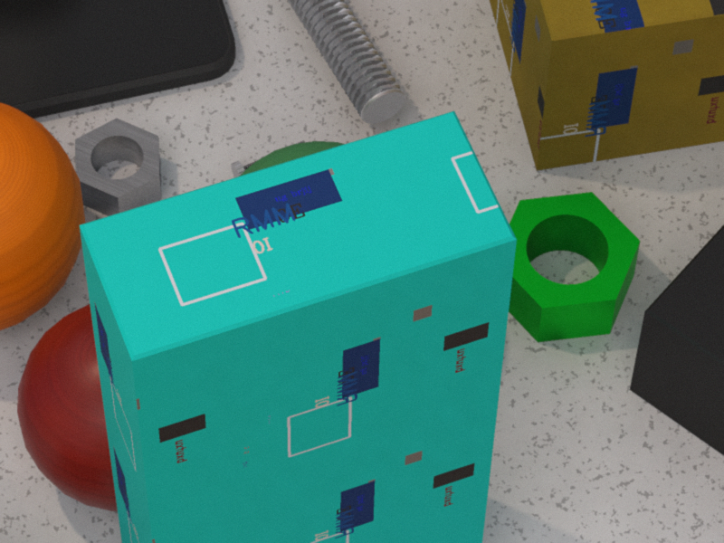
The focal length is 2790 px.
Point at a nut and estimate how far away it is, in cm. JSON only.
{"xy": [580, 236], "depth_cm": 85.0}
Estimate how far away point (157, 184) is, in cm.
85.8
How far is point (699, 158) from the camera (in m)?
0.877
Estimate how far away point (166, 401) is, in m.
0.646
